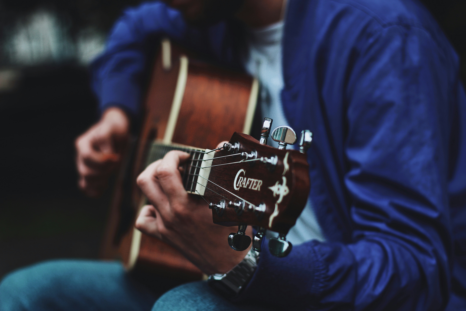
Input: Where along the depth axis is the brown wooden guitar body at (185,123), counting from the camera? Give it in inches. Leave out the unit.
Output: 34.2
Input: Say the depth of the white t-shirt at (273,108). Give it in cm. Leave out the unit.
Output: 89.9
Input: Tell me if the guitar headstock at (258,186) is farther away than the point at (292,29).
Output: No
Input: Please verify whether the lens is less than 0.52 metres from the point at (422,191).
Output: No
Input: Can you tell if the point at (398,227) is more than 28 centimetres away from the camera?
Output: Yes
